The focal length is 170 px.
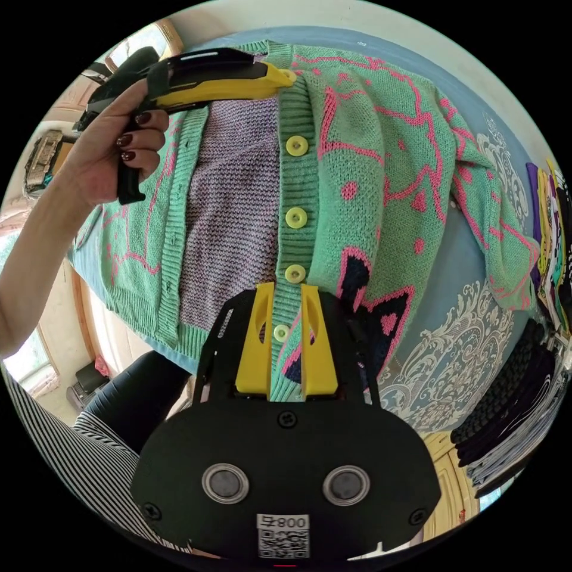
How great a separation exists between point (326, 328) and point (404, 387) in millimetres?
251

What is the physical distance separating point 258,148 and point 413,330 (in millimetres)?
305

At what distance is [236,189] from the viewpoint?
0.561 ft

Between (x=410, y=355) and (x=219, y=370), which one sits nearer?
(x=219, y=370)

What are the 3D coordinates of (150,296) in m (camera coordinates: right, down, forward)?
(-0.230, 0.006, 0.225)

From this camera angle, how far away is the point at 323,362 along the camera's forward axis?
2.74 inches

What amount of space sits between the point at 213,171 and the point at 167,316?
223 mm

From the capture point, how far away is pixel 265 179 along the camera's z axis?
0.532 ft

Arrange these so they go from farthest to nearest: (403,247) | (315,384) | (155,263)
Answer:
(155,263)
(403,247)
(315,384)

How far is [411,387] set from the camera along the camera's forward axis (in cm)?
20.7

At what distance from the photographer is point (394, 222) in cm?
14.6

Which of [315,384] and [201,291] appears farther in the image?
[201,291]

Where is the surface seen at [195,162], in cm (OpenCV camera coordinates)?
(-12.5, -17.5, 16.5)

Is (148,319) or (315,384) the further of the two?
(148,319)

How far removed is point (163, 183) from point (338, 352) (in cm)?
30.1

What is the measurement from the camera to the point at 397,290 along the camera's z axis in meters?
0.16

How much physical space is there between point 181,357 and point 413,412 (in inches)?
17.69

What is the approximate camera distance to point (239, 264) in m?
0.19

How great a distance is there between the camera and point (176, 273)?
0.21 meters

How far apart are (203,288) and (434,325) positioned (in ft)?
1.08

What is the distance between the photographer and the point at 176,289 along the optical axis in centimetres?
21.5

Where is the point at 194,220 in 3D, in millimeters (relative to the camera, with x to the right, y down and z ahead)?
(-124, -96, 191)

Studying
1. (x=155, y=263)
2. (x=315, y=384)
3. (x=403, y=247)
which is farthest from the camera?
(x=155, y=263)
